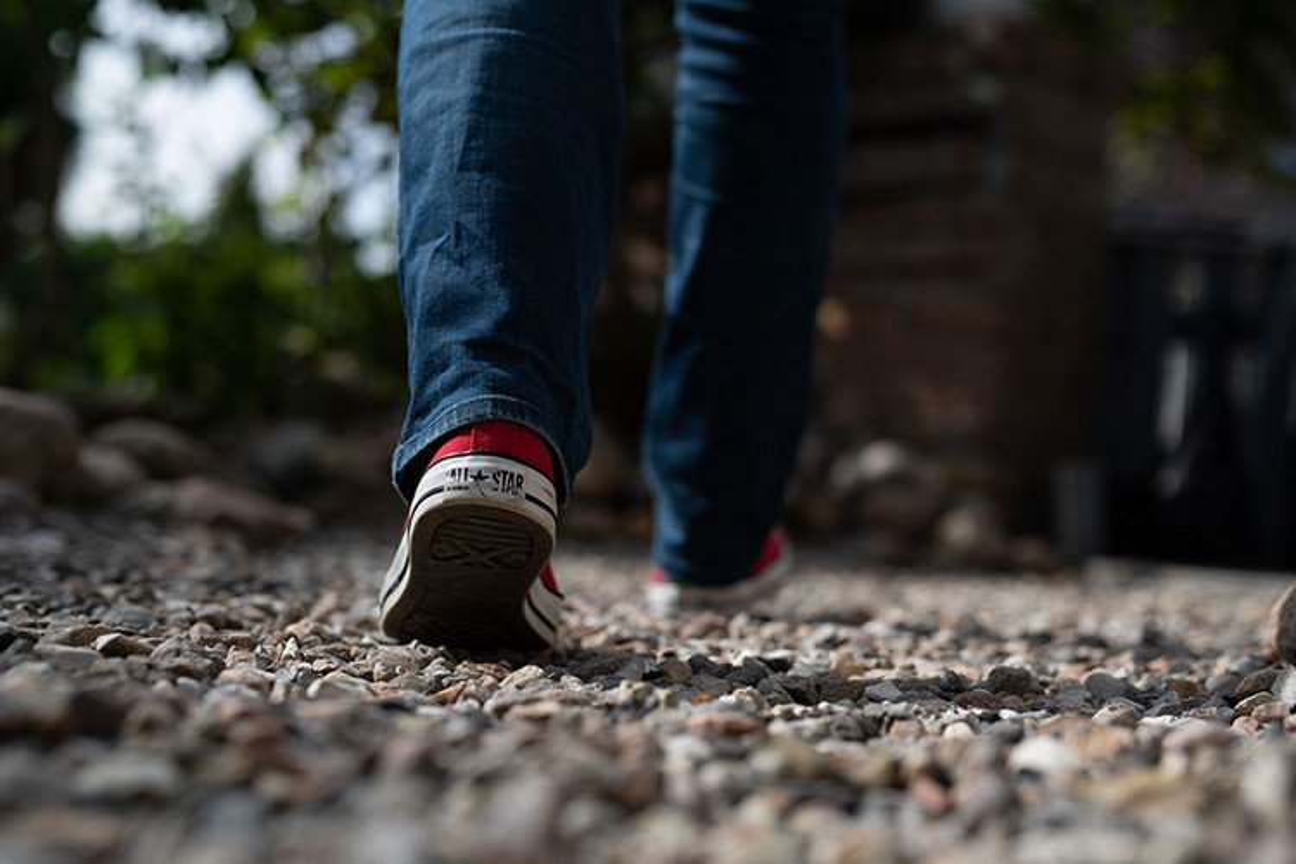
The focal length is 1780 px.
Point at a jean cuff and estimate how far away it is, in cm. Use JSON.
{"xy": [462, 419], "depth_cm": 99.0}
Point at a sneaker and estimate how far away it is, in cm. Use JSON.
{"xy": [477, 552], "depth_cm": 101.3}
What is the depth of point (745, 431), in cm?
135.1
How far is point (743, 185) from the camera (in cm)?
129.3
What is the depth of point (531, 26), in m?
1.04
